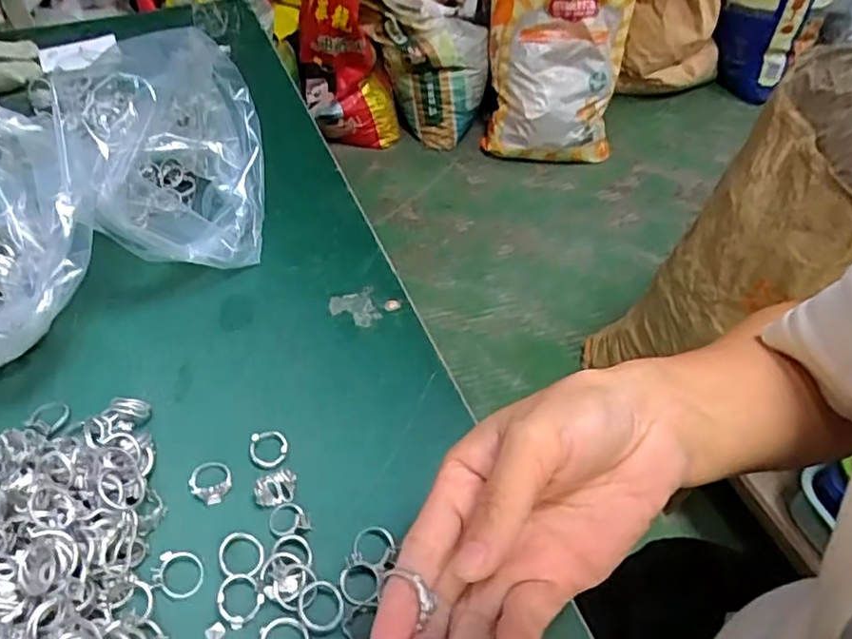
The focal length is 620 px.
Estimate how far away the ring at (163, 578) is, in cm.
29.1
